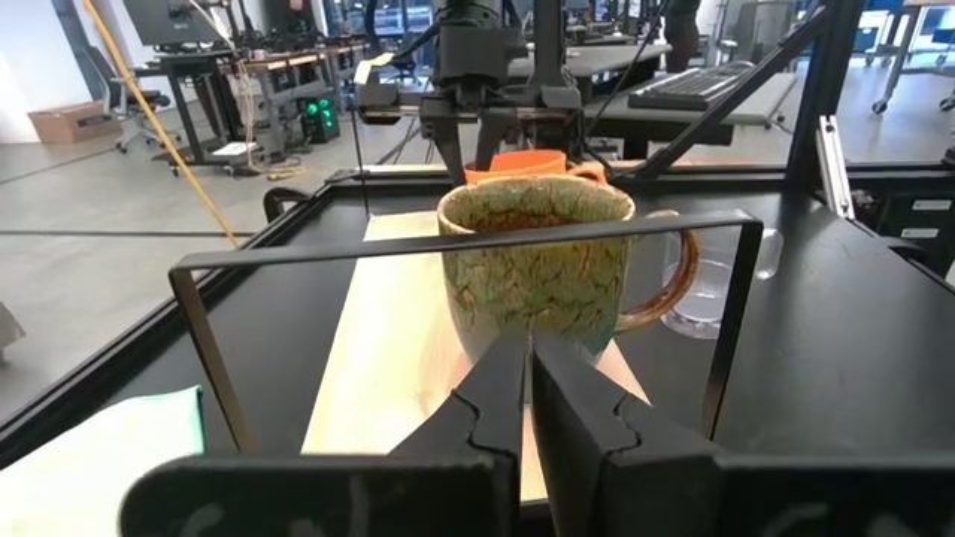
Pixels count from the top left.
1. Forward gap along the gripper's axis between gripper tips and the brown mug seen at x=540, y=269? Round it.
11 cm
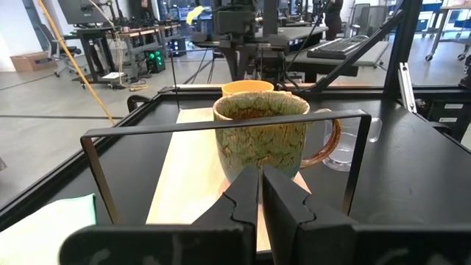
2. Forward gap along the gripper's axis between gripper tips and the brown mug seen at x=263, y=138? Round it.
11 cm
